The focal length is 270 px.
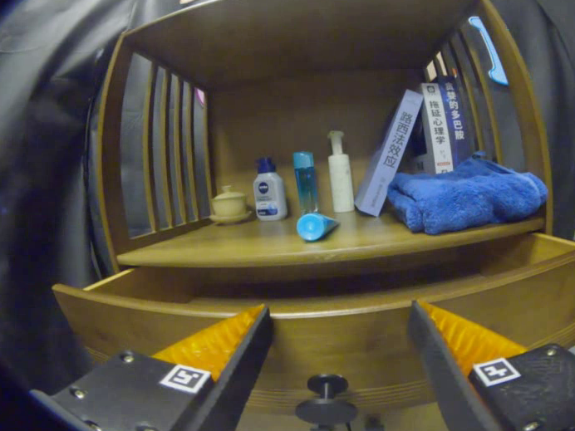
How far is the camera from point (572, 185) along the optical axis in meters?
0.515

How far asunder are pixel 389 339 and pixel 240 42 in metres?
0.526

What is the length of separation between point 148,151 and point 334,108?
1.363ft

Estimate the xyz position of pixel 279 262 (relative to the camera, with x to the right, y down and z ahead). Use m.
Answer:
(-0.009, 0.054, 0.270)

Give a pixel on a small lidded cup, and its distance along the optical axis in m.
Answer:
(230,204), 0.546 m

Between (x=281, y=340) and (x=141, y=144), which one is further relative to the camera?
(x=141, y=144)

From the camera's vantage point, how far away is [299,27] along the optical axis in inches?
13.81

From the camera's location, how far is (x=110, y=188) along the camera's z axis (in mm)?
311

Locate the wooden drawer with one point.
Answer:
(534, 286)

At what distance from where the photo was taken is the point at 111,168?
0.313 meters

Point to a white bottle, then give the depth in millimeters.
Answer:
[269, 191], 535 millimeters

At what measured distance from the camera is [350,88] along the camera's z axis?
56.1 centimetres

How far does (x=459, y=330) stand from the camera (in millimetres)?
97

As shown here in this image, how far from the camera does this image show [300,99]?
0.587 metres

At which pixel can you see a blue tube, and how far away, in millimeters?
(316, 226), 302 millimeters

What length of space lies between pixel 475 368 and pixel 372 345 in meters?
0.097

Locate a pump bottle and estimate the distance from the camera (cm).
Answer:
(340, 173), 53.4 cm

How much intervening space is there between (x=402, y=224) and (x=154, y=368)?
13.05 inches

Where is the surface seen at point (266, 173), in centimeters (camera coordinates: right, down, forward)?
(-4.4, -9.3, 53.4)

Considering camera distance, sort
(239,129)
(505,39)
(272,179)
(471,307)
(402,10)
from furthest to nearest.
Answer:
(239,129), (272,179), (402,10), (505,39), (471,307)

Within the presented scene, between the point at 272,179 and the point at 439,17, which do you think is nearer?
the point at 439,17

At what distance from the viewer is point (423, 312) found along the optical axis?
12.2 cm

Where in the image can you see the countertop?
[267, 246]
